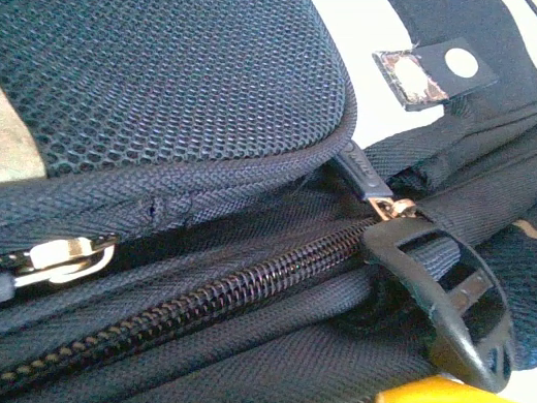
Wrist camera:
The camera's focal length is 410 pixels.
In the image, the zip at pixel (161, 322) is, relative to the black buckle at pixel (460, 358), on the left.
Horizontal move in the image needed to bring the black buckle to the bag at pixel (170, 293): left.
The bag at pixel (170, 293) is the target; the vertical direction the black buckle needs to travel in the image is up.
